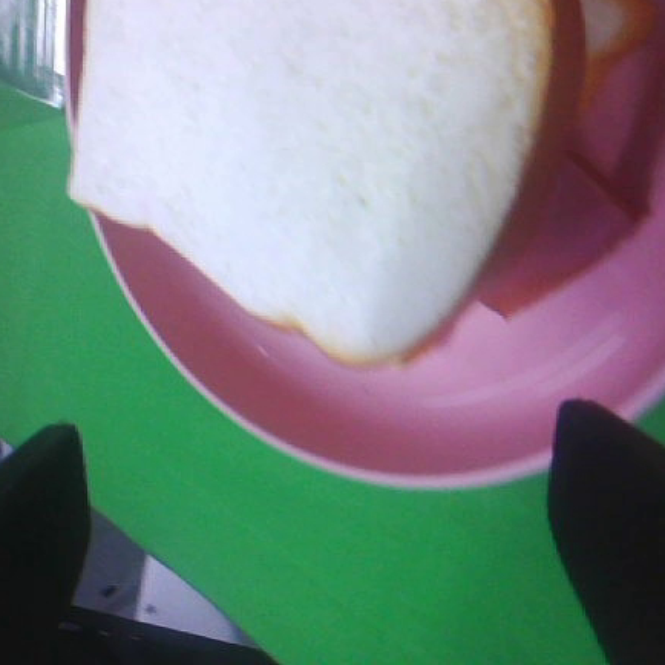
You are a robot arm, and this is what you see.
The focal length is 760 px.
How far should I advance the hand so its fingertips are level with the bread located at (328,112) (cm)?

About 6.1 centimeters, forward only.

